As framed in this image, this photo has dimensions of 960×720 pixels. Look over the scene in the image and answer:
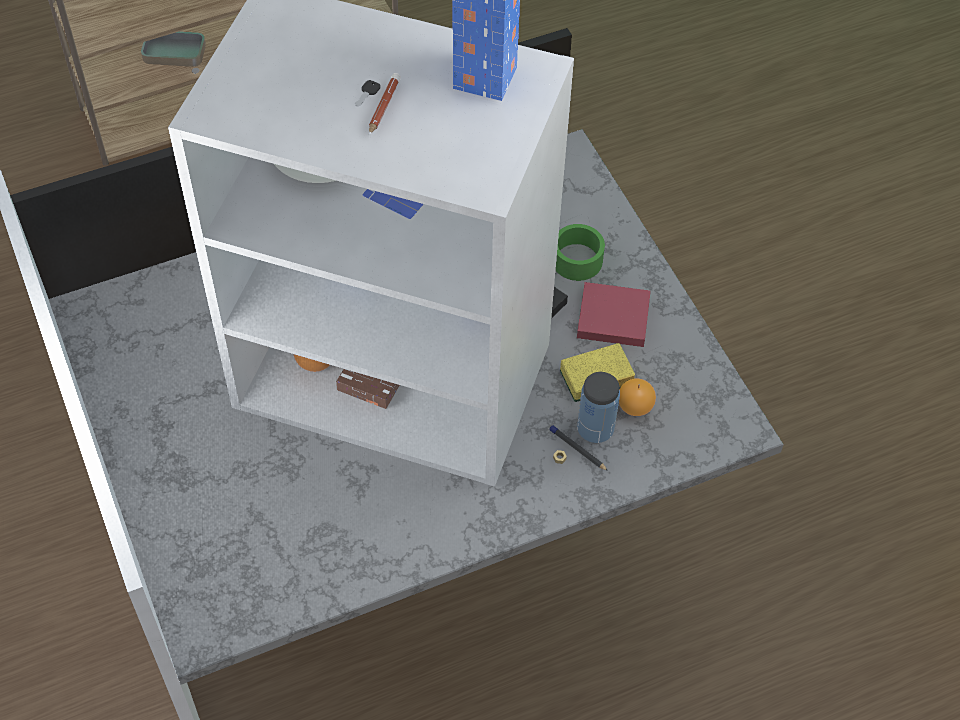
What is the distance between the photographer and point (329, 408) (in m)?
2.549

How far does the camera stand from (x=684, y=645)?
3.296 m

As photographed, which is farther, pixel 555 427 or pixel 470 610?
pixel 470 610

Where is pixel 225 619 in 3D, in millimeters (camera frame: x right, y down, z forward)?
(-394, 402, 2347)

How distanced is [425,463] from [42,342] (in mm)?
1589

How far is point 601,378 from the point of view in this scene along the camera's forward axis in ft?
8.043

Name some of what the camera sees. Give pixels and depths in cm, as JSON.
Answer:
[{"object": "key", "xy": [368, 91], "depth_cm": 203.8}, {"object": "jar", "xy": [598, 407], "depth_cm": 244.2}]

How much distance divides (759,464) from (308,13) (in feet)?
6.038

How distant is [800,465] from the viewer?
11.670ft

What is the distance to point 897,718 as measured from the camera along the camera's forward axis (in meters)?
3.208

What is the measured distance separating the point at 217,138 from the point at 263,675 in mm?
1588

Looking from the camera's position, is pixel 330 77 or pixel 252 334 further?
pixel 252 334

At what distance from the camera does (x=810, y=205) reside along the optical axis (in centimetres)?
400.9

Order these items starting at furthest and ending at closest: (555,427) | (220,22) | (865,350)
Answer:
(220,22) → (865,350) → (555,427)

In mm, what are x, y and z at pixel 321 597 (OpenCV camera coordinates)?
(-248, 372, 2370)

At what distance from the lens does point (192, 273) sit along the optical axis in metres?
2.728

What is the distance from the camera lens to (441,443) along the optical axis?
2.513 metres

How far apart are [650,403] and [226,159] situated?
2.694ft
